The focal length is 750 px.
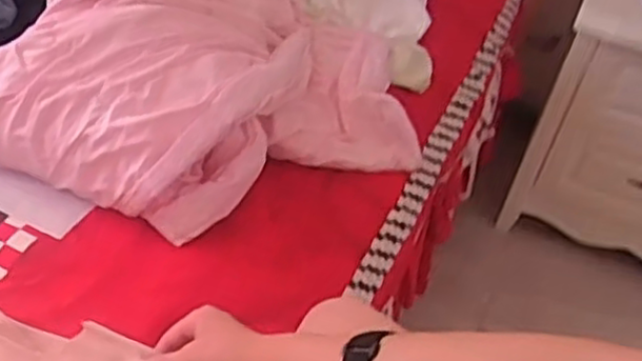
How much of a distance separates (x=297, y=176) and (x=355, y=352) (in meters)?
0.399

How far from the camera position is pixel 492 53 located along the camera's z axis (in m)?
1.320

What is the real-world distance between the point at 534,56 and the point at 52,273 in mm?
1258

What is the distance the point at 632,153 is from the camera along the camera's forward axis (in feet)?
4.619

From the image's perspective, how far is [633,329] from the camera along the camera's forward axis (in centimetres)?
154.1

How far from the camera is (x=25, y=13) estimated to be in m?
0.894

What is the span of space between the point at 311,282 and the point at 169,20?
13.43 inches

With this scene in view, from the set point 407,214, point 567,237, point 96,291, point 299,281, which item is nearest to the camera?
point 96,291

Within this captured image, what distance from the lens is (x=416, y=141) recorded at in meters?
1.069

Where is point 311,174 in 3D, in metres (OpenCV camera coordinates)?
(-0.016, -0.008, 0.959)

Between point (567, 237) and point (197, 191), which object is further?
point (567, 237)

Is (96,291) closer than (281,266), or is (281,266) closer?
(96,291)

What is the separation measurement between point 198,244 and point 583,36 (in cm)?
78.3

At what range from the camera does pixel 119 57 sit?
2.635ft

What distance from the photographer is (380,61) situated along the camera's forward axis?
3.761 ft

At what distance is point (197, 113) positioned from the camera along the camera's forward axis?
0.781m

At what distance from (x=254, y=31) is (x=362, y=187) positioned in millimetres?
247

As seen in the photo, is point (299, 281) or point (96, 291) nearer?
point (96, 291)

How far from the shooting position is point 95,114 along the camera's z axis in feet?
2.564

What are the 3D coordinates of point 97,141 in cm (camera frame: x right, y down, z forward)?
(-23.9, -4.2, 77.6)

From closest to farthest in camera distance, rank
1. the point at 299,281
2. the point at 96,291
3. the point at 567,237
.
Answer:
the point at 96,291, the point at 299,281, the point at 567,237

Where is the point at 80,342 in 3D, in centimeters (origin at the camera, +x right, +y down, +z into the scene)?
(-22.9, 15.6, 69.2)

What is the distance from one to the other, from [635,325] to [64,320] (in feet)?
3.833
